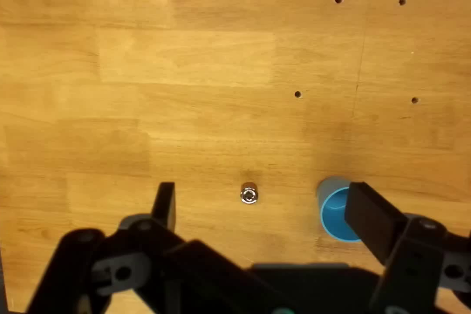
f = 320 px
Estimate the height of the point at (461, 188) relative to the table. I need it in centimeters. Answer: 0.0
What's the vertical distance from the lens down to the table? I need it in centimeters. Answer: 48.5
